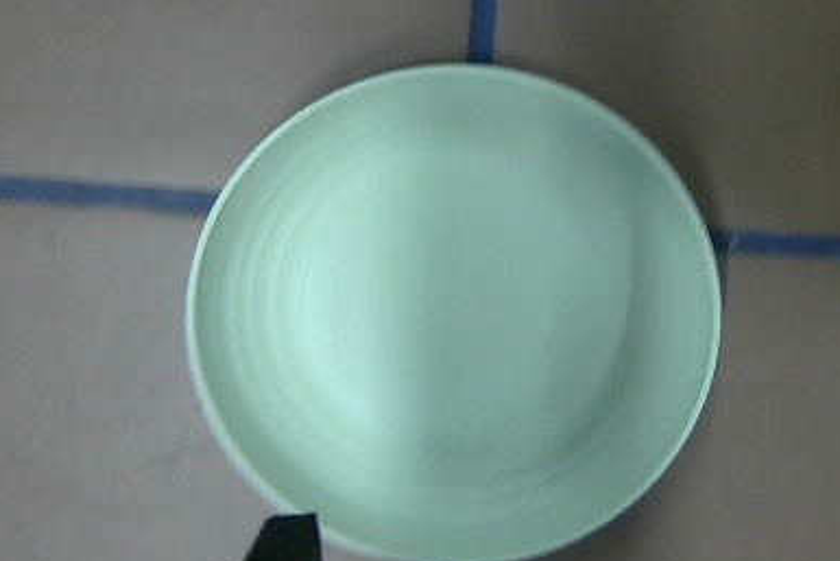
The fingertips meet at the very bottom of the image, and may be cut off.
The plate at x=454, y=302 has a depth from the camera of 40.4cm.
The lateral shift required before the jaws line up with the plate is 5.0cm to the left.
